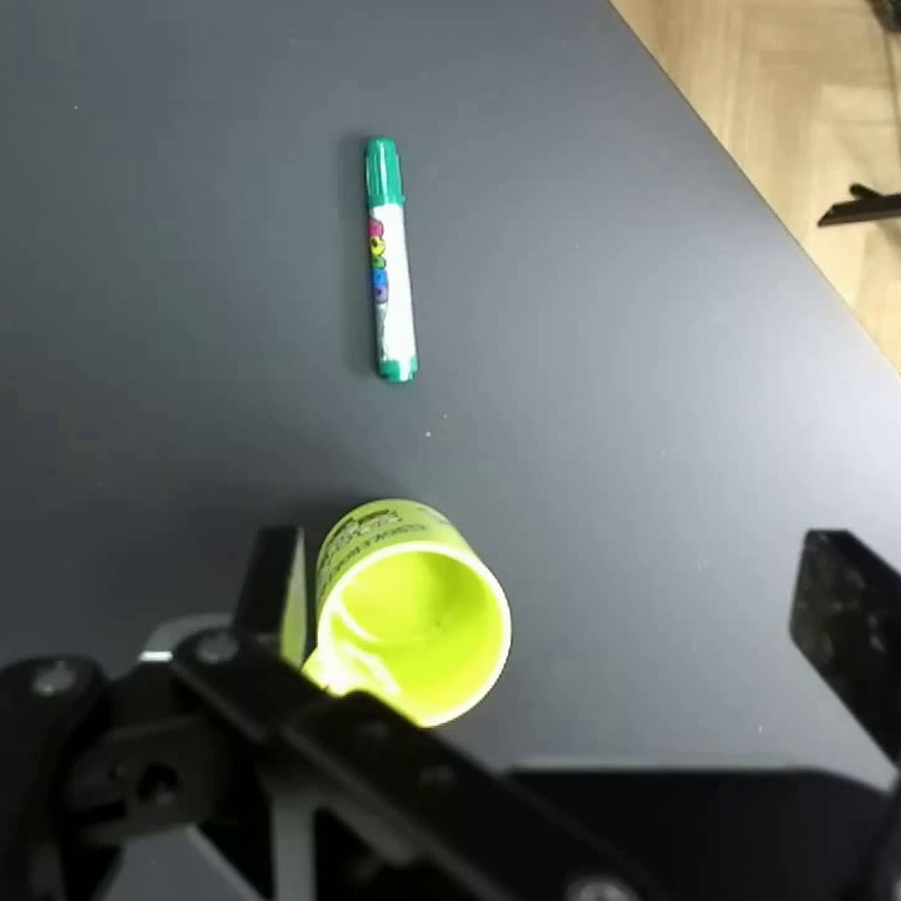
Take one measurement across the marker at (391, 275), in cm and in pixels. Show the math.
Actual span ~ 12.0 cm
Edges: (381, 137), (399, 382)
Span in the image = sqrt((399 - 381)**2 + (382 - 137)**2) = 246 px
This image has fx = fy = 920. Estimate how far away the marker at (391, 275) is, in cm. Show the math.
Depth = focal length * actual span / span in the image = 920 * 12.0 / 246 = 44.9 cm
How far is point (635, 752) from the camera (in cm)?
53.0
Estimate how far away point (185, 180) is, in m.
0.456
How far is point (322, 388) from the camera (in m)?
0.480
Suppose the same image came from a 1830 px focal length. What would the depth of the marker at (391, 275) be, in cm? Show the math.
Depth = focal length * actual span / span in the image = 1830 * 12.0 / 246 = 89.3 cm
